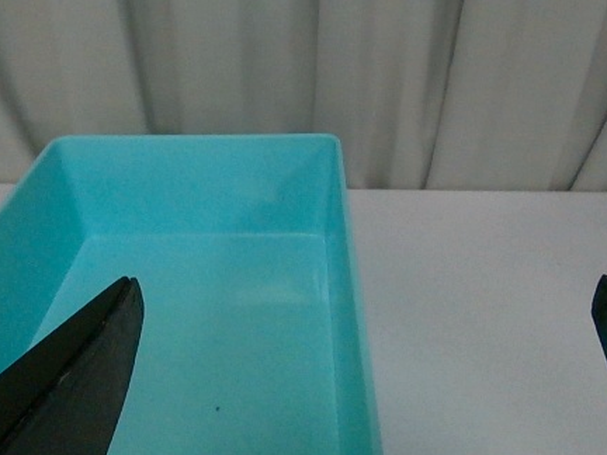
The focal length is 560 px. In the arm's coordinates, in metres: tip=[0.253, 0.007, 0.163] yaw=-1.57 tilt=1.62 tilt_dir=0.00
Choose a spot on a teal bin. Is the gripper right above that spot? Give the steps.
Teal bin: pixel (197, 193)
Spot straight below the gripper: below the image
Gap right in the image ≈ -0.100 m
Gap up in the image ≈ 0.345 m
Image right, in the arm's axes = (cos(yaw), sin(yaw)) = (cos(-1.57), sin(-1.57)) = (0.001, -1.000)
Image up, in the arm's axes = (-sin(yaw), cos(yaw)) = (1.000, 0.001)
Move = gap right * image right + gap up * image up = -0.100 * (0.001, -1.000) + 0.345 * (1.000, 0.001) = (0.345, 0.100) m
Target = tip + move = (0.253, 0.007) + (0.345, 0.100) = (0.598, 0.107) m
Length of the move = sqrt(0.345^2 + 0.100^2) = 0.359 m
Lined up (within 0.02 m)? 0.359 >= 0.02, so no
